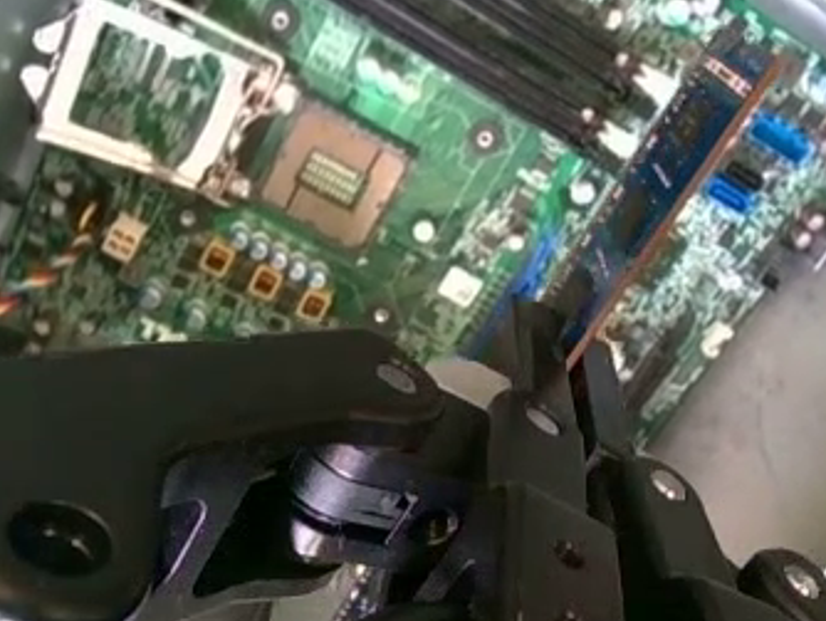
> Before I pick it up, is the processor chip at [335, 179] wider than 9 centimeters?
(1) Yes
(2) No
(2)
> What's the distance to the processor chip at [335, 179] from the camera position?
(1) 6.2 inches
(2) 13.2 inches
(2)
